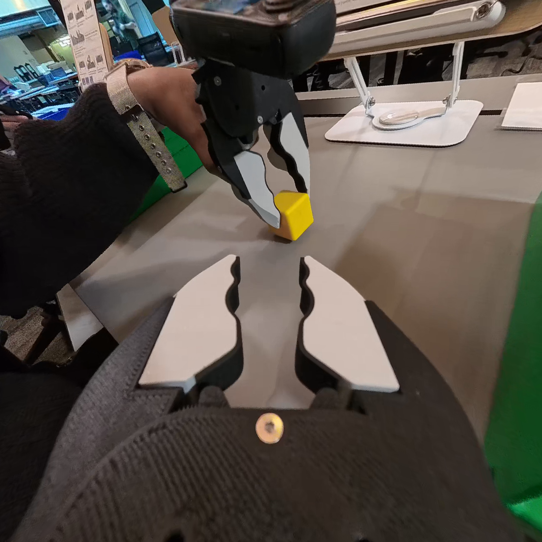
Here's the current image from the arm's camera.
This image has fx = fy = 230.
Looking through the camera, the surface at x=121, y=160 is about 234 mm away.
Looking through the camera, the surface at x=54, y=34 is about 4551 mm away.
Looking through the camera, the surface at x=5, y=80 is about 3940 mm away.
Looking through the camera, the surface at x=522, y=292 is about 174 mm away.
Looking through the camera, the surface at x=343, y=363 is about 69 mm away.
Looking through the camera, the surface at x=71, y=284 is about 335 mm away.
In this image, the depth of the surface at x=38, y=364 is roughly 256 mm.
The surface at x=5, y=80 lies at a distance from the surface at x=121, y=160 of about 6612 mm.
